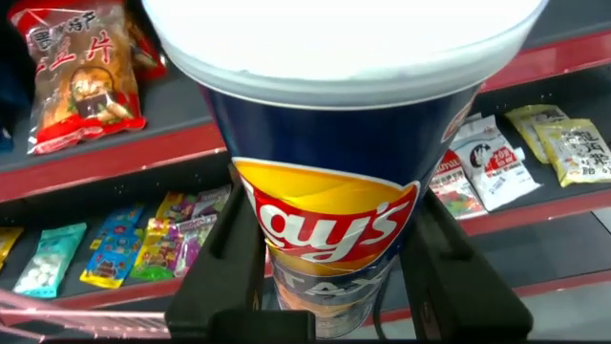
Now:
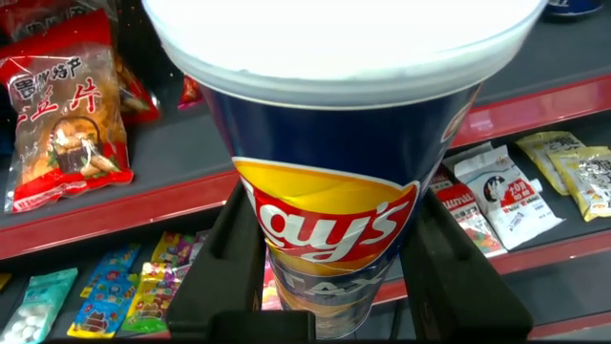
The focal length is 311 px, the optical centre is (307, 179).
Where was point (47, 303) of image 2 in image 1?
[59, 253]
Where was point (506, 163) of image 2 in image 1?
[493, 133]
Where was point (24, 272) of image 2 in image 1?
[35, 227]
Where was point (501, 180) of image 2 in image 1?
[487, 147]
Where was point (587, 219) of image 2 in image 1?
[563, 184]
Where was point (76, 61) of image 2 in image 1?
[91, 15]
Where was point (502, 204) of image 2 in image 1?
[486, 170]
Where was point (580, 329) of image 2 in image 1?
[556, 290]
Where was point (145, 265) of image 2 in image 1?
[150, 221]
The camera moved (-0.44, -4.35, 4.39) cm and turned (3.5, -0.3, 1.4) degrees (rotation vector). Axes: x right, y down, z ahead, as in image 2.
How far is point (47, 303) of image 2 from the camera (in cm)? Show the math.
Same point in image 1: (59, 253)
Lens distortion: small
Without the rotation = (59, 253) rotated by (-3.5, 0.3, -1.4) degrees = (60, 279)
Disparity in y = 279 - 303 = -24 px
Pixels from centre = 279 - 179 = 100 px
Depth = (focal length * move down - pixels from centre * move ahead) / disparity = (311 * (-4.35) - 100 * 4.39) / (-24) = (-1352.85 - 439) / (-24) = -1791.85 / (-24) = 74.7 cm
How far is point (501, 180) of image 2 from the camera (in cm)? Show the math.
Same point in image 1: (487, 147)
Lens distortion: small
Without the rotation = (487, 147) rotated by (-3.5, 0.3, -1.4) degrees = (488, 162)
Disparity in y = 162 - 180 = -18 px
Pixels from centre = 162 - 179 = -17 px
Depth = (focal length * move down - pixels from centre * move ahead) / disparity = (311 * (-4.35) - (-17) * 4.39) / (-18) = (-1352.85 - (-74.63)) / (-18) = -1278.22 / (-18) = 71.0 cm
